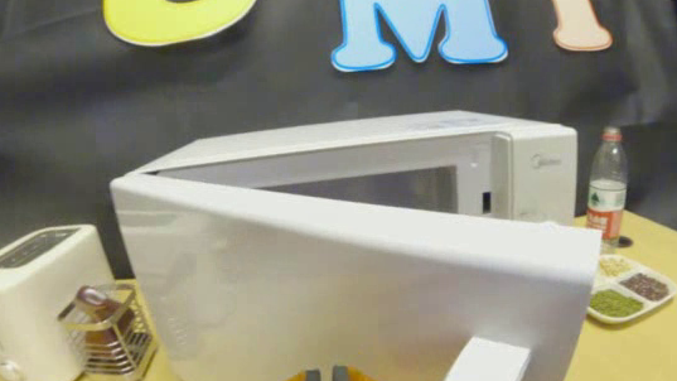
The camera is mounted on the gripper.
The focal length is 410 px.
Relative to the camera, the toaster near column 30, row 303 sits at a depth of 0.335 meters.
The photo places the microwave oven near column 469, row 170 at a depth of 0.361 meters.
Of point column 318, row 149 and point column 630, row 205, nearest the camera position is point column 318, row 149.
Along the camera's viewing axis, point column 225, row 358 is 0.254 meters out.
In this image, the depth of point column 446, row 261 is roughly 0.126 meters.
The distance from the camera to point column 425, row 250 comes out to 0.131 meters.
When point column 310, row 72 and point column 347, row 308 are compared by distance to the camera, the closer is point column 347, row 308.
